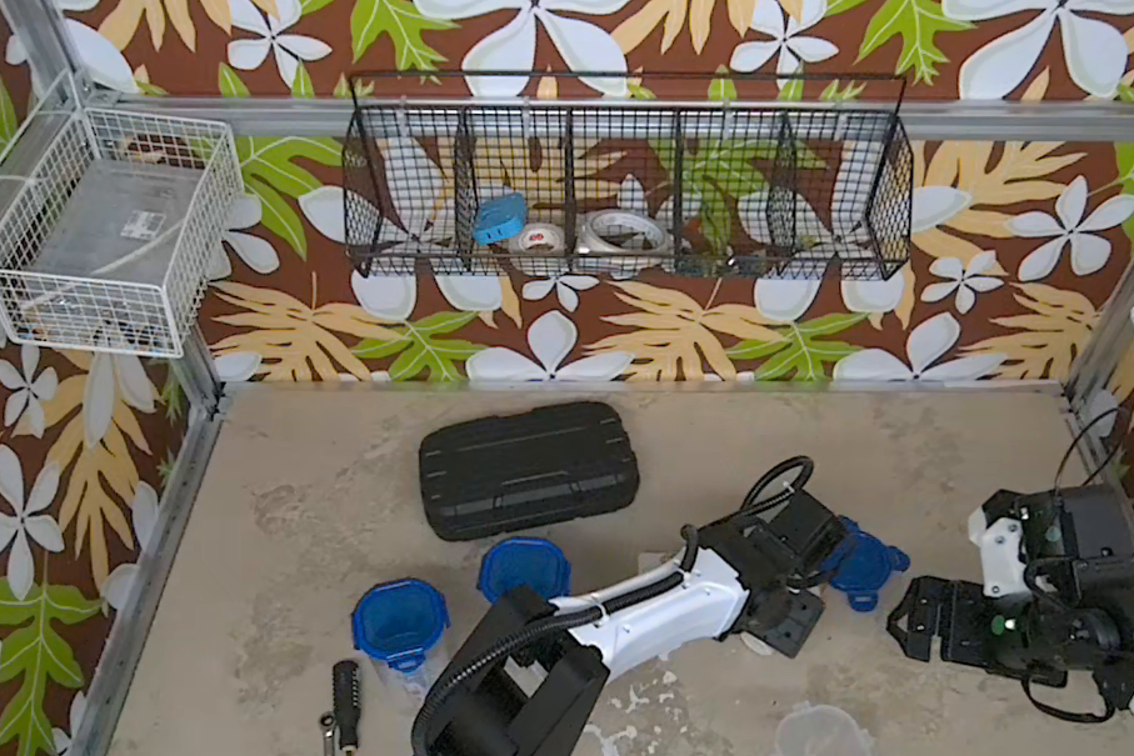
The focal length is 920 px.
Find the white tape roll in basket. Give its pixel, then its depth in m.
(617, 225), 1.003 m
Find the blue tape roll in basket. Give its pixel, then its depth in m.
(499, 218), 0.974 m
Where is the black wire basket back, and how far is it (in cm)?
(715, 176), 99.3 cm
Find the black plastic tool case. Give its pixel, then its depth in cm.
(500, 472), 106.0 cm
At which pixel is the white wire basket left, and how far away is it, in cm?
(108, 230), 87.1 cm
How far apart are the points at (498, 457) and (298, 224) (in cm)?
36.0
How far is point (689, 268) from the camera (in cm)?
95.8
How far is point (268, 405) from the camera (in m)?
1.24
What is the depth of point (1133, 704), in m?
0.55
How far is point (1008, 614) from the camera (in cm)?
68.5
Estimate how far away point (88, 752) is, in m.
0.97
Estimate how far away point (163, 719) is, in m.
0.94
